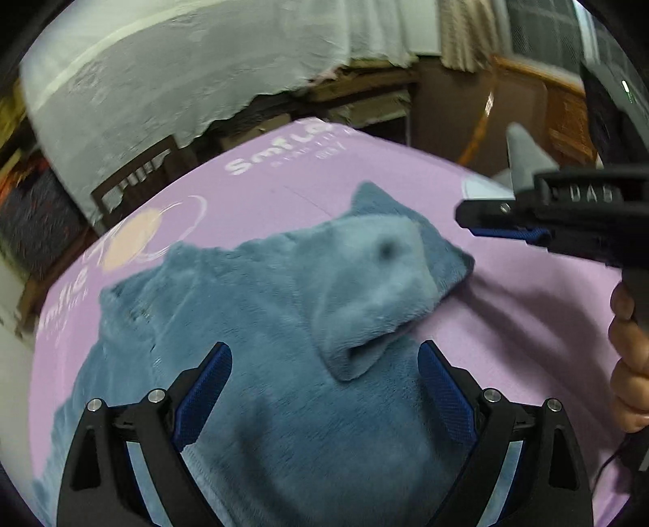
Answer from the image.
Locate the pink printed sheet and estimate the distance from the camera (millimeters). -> (507, 308), 152 millimeters
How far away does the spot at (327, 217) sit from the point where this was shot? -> Roughly 262 millimeters.
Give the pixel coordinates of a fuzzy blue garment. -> (260, 324)
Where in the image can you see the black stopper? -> I can't spot any black stopper.
